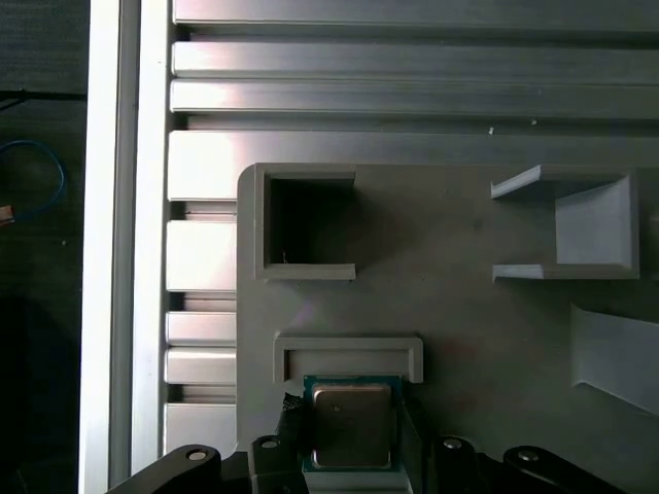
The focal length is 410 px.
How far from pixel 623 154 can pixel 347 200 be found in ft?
0.412

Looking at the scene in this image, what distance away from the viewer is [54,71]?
104.7cm

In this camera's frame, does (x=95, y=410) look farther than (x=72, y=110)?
No

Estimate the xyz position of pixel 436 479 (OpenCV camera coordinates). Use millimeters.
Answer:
(25, 54, 96)

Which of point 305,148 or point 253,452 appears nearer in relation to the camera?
point 253,452

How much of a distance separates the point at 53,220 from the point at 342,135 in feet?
3.681

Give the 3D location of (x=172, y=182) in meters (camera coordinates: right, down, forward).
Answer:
(-0.069, -0.031, 0.179)

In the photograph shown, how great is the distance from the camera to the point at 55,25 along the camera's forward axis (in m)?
1.046

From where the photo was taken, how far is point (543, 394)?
170mm

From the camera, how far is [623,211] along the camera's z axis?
13.4 centimetres

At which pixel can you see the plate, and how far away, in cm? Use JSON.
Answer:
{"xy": [463, 341], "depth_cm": 17.1}

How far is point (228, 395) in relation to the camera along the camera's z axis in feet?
0.582

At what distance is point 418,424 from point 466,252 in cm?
7.6

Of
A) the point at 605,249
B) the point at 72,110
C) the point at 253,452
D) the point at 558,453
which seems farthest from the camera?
the point at 72,110

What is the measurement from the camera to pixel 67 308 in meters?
1.028

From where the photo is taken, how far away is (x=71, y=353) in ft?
3.358

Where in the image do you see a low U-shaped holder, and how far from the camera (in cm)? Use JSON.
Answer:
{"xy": [349, 351], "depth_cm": 16.1}

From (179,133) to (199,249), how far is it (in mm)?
52

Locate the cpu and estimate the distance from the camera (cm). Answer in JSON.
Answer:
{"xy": [352, 424], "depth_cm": 14.8}

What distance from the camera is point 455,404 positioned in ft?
0.558
